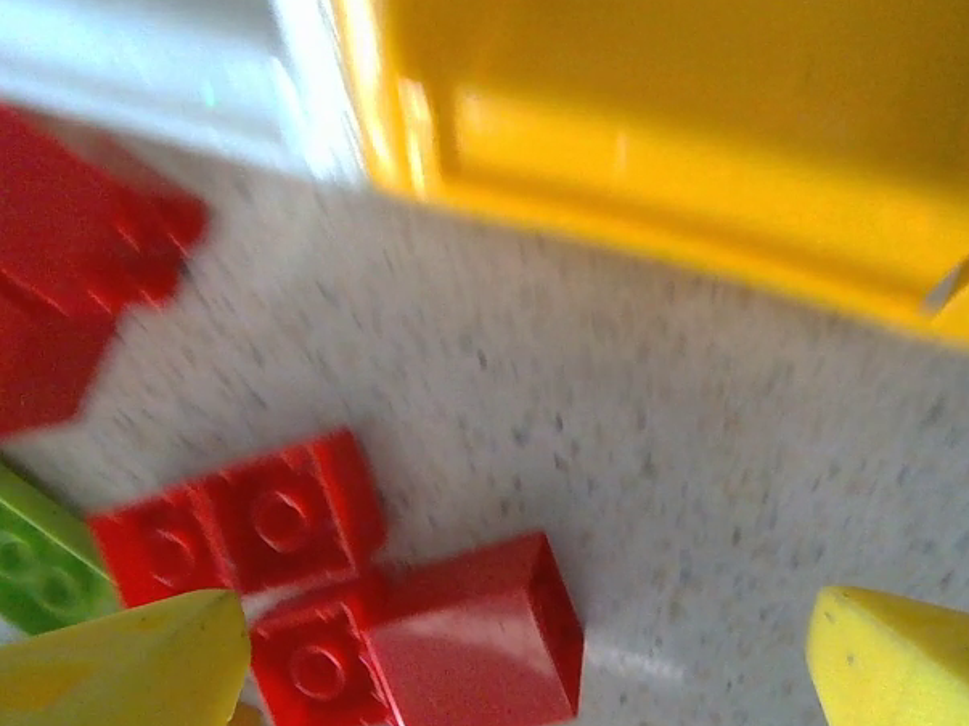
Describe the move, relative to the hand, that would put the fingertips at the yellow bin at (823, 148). 4.7 cm to the right, 6.2 cm up, 3.7 cm forward
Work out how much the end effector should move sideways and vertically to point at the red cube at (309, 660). 5.1 cm to the left, 5.3 cm down
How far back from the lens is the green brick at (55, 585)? 17.0 cm
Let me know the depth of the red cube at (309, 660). 15.0 cm
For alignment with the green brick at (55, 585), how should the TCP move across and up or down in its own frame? 12.8 cm to the left, 5.2 cm down
